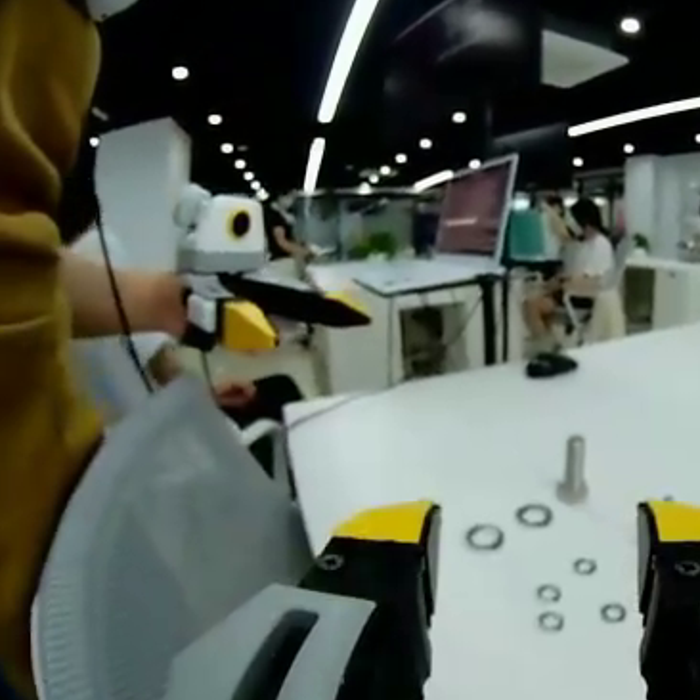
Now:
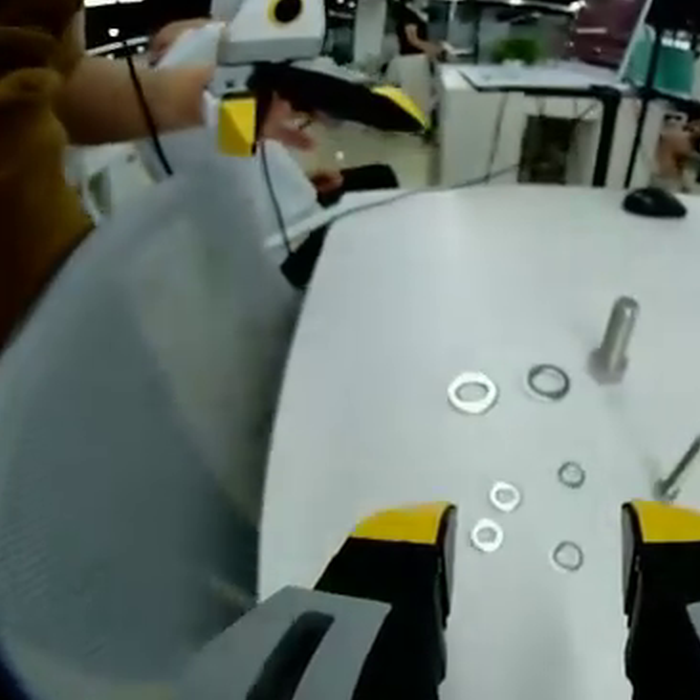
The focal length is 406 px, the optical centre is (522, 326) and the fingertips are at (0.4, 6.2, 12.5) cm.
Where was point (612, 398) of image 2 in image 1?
[586, 512]
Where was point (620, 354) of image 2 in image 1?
[580, 479]
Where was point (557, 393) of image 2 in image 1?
[543, 520]
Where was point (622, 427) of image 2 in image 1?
[602, 530]
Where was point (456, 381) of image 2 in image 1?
[463, 533]
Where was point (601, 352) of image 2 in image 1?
[566, 482]
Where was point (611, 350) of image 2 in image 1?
[573, 479]
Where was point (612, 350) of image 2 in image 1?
[574, 478]
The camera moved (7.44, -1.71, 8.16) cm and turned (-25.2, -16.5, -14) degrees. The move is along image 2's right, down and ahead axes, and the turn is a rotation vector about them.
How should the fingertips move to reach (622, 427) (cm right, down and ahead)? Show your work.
Match in image 1: (602, 530)
Lens distortion: large, but it mostly cancels out here
With the camera's turn undone = (602, 530) rotated by (25.2, 16.5, 14) degrees = (686, 371)
Shift in x = 686 - 622 = 64 px
Pixels from centre = 686 - 522 = 164 px
Depth = (focal length * move right - pixels from centre * move ahead) / shift = (406 * 7.44 - 164 * 8.16) / 64 = (3020.64 - 1338.24) / 64 = 1682.4 / 64 = 26.3 cm
Right of the camera ~ 6.8 cm
Down from the camera ~ 6.8 cm
Offset = (right, down, depth) - fingertips = (6.8, 6.8, 26.3) - (0.4, 6.2, 12.5) = (6.4, 0.6, 13.8) cm
Between the fingers? no
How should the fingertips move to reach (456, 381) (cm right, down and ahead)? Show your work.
Match in image 1: (463, 533)
Lens distortion: too large to triangulate
Depth ~ 29.0 cm
Right of the camera = (x - centre x) * depth / focal length = (456 - 522) * 29.0 / 406 = -4.7 cm
Down from the camera = (y - centre y) * depth / focal length = (381 - 326) * 29.0 / 406 = 3.9 cm
Offset = (right, down, depth) - fingertips = (-4.7, 3.9, 29.0) - (0.4, 6.2, 12.5) = (-5.1, -2.3, 16.5) cm
Between the fingers? no
